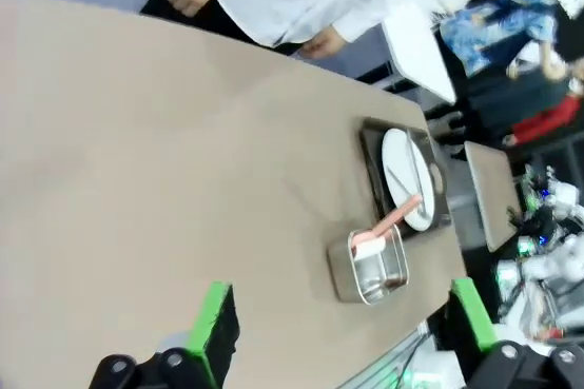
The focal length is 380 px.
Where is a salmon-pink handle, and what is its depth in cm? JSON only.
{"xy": [394, 217], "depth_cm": 63.1}
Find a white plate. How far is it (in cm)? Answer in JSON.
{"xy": [396, 159], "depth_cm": 92.7}
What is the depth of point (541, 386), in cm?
8.5
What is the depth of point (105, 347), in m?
0.315
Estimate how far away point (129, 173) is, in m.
0.395
